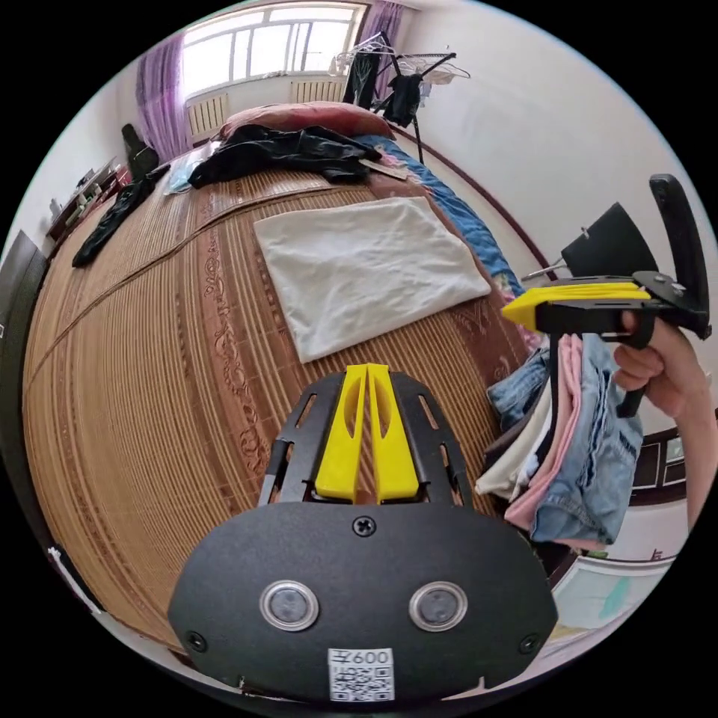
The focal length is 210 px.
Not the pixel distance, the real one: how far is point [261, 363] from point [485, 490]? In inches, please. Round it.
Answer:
22 inches
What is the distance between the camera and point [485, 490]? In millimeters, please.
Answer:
360 millimeters
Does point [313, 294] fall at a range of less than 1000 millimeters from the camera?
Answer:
yes
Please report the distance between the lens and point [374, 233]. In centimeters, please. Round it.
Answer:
53 centimeters
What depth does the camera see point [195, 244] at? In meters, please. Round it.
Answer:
0.44 meters
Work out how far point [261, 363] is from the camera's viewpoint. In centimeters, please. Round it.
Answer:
42 centimeters
